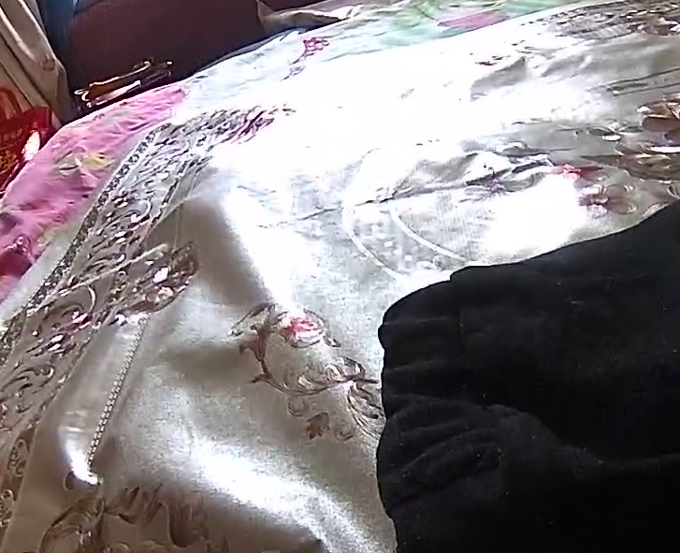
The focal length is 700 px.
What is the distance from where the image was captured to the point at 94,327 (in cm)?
49.8

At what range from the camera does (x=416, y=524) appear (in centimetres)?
18.2

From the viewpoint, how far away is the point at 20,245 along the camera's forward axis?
2.487ft

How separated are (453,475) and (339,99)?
1.991ft

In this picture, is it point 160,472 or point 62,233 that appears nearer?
point 160,472

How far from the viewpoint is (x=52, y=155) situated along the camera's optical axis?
1.13 meters

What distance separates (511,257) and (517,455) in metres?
0.21

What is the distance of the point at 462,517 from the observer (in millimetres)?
175

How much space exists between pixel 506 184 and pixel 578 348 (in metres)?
0.23

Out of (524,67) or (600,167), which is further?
(524,67)

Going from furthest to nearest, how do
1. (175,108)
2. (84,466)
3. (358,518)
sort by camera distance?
(175,108) > (84,466) > (358,518)

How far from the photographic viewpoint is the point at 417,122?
60.0 centimetres

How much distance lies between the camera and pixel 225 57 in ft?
6.82

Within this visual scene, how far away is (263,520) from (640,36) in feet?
2.17

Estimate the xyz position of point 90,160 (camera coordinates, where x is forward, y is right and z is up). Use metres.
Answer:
(0.984, -0.367, 0.182)

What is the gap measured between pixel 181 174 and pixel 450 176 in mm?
362

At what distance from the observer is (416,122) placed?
60.0 centimetres

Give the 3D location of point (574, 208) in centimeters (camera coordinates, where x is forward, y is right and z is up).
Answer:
(39.3, 13.6, 4.3)

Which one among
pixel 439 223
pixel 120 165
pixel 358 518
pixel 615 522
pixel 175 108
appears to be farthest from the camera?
pixel 175 108

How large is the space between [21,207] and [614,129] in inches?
29.67

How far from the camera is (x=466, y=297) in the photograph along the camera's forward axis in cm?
28.5

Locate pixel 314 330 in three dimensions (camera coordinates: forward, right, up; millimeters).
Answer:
(355, -13, -28)

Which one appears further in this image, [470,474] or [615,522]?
[470,474]
